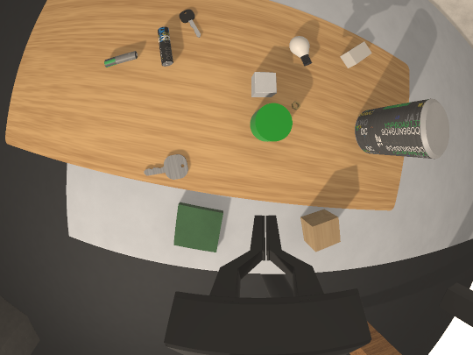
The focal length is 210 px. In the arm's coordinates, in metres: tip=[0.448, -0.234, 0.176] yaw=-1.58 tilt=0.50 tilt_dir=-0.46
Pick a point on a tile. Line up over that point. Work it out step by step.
Tile: at (197, 227)
Going straight down, the gripper lands at: (243, 188)
Offset right in the image ≈ -0.058 m
Offset up in the image ≈ -0.044 m
Image right, in the arm's axes = (cos(yaw), sin(yaw)) = (cos(-1.58), sin(-1.58)) = (-0.009, -1.000)
Image up, in the arm's axes = (-sin(yaw), cos(yaw)) = (1.000, -0.009)
Move = offset right · image right + offset up · image up = -0.058 · (-0.009, -1.000) + (-0.044) · (1.000, -0.009) = (-0.043, 0.058) m
Target = tip + move = (0.448, -0.234) + (-0.043, 0.058) = (0.405, -0.176) m
Distance to move = √((-0.043)² + 0.058²) = 0.072 m
Lined up before moving (within 0.02 m)? 0.072 ≥ 0.02, so no
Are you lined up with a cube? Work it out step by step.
Cube: at (264, 84)
Going straight down, the gripper lands at: (243, 188)
Offset right in the image ≈ 0.021 m
Offset up in the image ≈ 0.118 m
Image right, in the arm's axes = (cos(yaw), sin(yaw)) = (cos(-1.58), sin(-1.58)) = (-0.009, -1.000)
Image up, in the arm's axes = (-sin(yaw), cos(yaw)) = (1.000, -0.009)
Move = offset right · image right + offset up · image up = 0.021 · (-0.009, -1.000) + 0.118 · (1.000, -0.009) = (0.118, -0.022) m
Target = tip + move = (0.448, -0.234) + (0.118, -0.022) = (0.566, -0.256) m
Distance to move = √(0.118² + (-0.022)²) = 0.120 m
Lined up (within 0.02 m)? 0.120 ≥ 0.02, so no
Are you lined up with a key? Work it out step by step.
Key: at (171, 167)
Going straight down, the gripper lands at: (243, 188)
Offset right in the image ≈ -0.084 m
Offset up in the image ≈ 0.027 m
Image right, in the arm's axes = (cos(yaw), sin(yaw)) = (cos(-1.58), sin(-1.58)) = (-0.009, -1.000)
Image up, in the arm's axes = (-sin(yaw), cos(yaw)) = (1.000, -0.009)
Move = offset right · image right + offset up · image up = -0.084 · (-0.009, -1.000) + 0.027 · (1.000, -0.009) = (0.028, 0.084) m
Target = tip + move = (0.448, -0.234) + (0.028, 0.084) = (0.476, -0.150) m
Distance to move = √(0.028² + 0.084²) = 0.089 m
Lined up (within 0.02 m)? 0.089 ≥ 0.02, so no
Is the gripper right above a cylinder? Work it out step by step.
Cylinder: at (271, 123)
Going straight down, the gripper lands at: (243, 188)
Offset right in the image ≈ 0.027 m
Offset up in the image ≈ 0.074 m
Image right, in the arm's axes = (cos(yaw), sin(yaw)) = (cos(-1.58), sin(-1.58)) = (-0.009, -1.000)
Image up, in the arm's axes = (-sin(yaw), cos(yaw)) = (1.000, -0.009)
Move = offset right · image right + offset up · image up = 0.027 · (-0.009, -1.000) + 0.074 · (1.000, -0.009) = (0.074, -0.028) m
Target = tip + move = (0.448, -0.234) + (0.074, -0.028) = (0.522, -0.262) m
Distance to move = √(0.074² + (-0.028)²) = 0.079 m
Lined up (within 0.02 m)? 0.079 ≥ 0.02, so no
